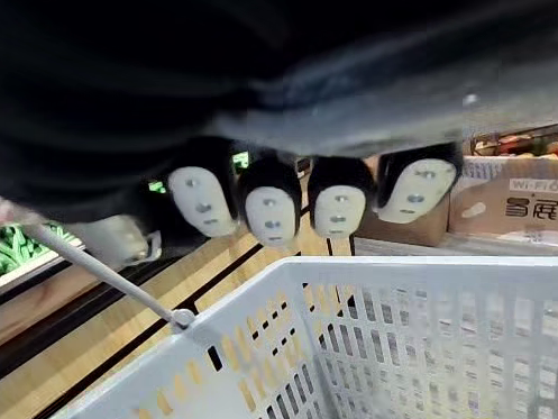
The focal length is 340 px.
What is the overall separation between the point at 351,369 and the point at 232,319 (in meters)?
0.128

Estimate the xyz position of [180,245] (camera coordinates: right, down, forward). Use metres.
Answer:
(-0.029, 0.011, 0.100)

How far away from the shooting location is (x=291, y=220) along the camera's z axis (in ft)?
0.292

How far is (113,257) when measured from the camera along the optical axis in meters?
0.094

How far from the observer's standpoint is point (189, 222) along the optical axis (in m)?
0.095

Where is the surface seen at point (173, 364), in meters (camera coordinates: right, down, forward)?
(-0.076, 0.112, 0.234)

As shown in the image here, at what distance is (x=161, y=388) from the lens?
0.746 feet

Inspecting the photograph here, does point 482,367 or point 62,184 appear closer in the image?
point 62,184

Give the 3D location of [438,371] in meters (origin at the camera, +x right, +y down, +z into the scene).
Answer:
(0.123, 0.125, 0.253)

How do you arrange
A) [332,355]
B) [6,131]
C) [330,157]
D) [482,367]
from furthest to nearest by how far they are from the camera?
1. [332,355]
2. [482,367]
3. [330,157]
4. [6,131]

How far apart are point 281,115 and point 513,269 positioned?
20.9cm

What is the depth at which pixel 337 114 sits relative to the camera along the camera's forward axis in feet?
0.209

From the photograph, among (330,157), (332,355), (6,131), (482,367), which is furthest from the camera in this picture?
(332,355)

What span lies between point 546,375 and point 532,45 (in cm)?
24.4

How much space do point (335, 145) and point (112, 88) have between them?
3.9 centimetres

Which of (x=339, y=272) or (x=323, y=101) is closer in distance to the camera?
(x=323, y=101)

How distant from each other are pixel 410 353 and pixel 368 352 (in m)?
0.038

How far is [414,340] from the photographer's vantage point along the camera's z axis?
0.848 ft

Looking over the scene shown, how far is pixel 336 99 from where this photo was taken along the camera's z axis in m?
0.063

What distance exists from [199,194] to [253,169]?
0.014 metres

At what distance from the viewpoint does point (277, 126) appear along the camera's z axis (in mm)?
68

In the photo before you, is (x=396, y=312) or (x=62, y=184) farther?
(x=396, y=312)

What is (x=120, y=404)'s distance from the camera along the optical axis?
20.8cm
